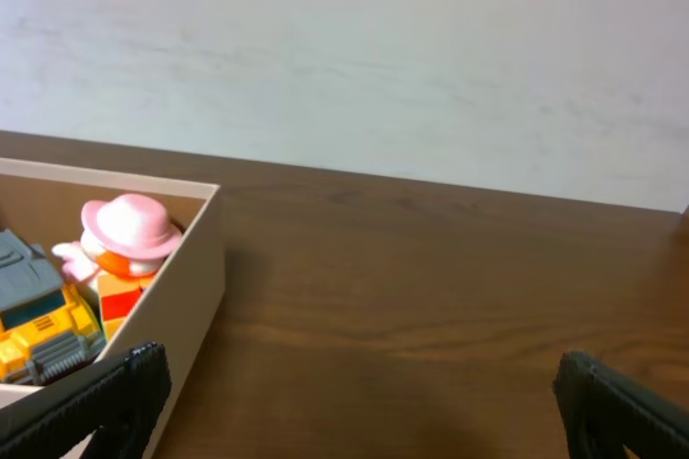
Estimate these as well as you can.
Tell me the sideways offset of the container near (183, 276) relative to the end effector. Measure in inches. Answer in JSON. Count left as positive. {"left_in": 4.2}
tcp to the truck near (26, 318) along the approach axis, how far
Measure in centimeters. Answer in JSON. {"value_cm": 12.0}
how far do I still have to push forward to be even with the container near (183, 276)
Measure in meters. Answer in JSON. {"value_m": 0.142}
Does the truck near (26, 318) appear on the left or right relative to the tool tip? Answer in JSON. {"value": "left"}
